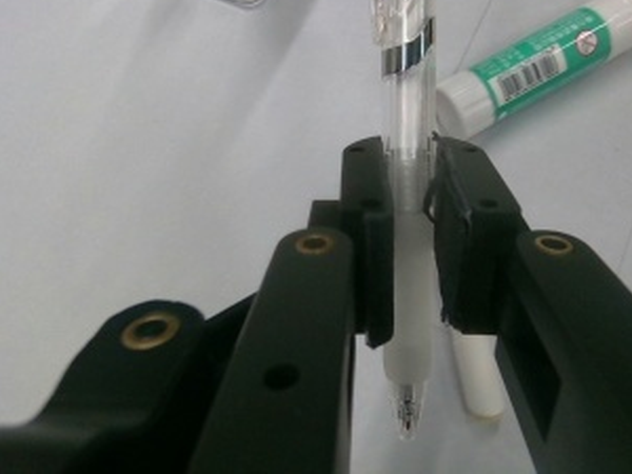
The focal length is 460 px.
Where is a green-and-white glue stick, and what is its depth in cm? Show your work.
Pixel: (489, 89)
Edge pixels: (531, 34), (560, 85)
Span in the image = √((560 − 531)² + (85 − 34)²) = 59 px
Actual span ≈ 2.3 cm
Distance = focal length × actual span / span in the image = 460 × 2.3 / 59 = 17.9 cm
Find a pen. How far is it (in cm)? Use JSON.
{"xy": [409, 154], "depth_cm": 9.3}
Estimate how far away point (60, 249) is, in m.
0.190
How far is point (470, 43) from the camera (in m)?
0.209
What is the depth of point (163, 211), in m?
0.193
